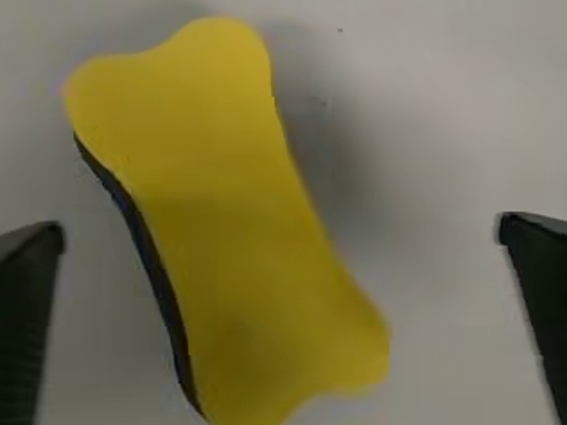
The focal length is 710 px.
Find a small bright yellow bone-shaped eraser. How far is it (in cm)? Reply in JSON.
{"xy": [221, 223], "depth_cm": 12.6}
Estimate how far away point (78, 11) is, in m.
0.148
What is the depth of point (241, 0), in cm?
15.3
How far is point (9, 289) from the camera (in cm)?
8.1
